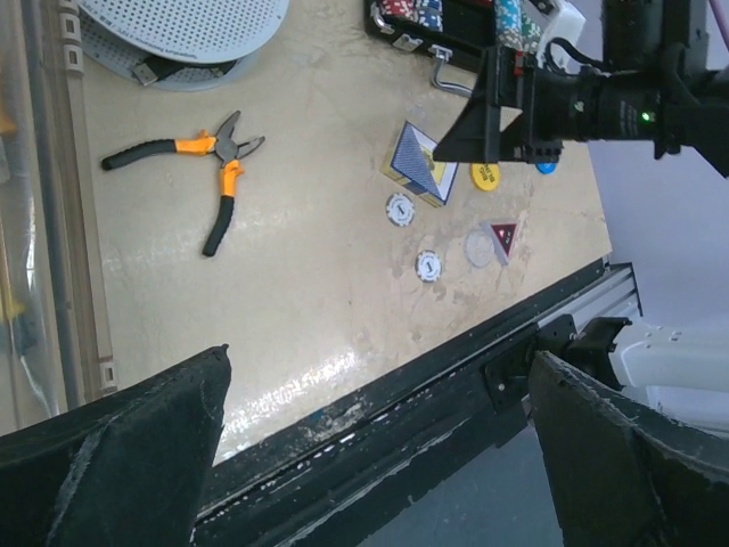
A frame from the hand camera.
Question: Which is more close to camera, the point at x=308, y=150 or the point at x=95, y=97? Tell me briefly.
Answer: The point at x=95, y=97 is closer.

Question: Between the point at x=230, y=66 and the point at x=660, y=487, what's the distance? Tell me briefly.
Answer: About 50.4cm apart.

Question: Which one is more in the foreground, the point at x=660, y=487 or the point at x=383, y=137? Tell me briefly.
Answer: Closer: the point at x=660, y=487

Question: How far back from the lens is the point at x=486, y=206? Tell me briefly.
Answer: Its depth is about 66.0cm.

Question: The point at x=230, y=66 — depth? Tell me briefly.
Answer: I'd estimate 48.3cm.

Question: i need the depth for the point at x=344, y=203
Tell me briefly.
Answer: Estimated at 54.6cm.

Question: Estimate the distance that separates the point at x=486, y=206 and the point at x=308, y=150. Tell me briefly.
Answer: 26.6cm or so.

